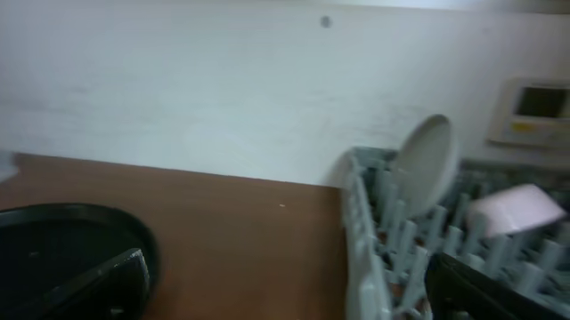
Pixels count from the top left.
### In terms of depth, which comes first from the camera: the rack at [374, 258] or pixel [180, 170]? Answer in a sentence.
It's the rack at [374, 258].

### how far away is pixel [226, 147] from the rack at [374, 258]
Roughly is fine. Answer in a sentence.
They're about 45 centimetres apart.

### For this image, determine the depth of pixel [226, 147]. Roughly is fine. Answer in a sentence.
I'd estimate 64 centimetres.

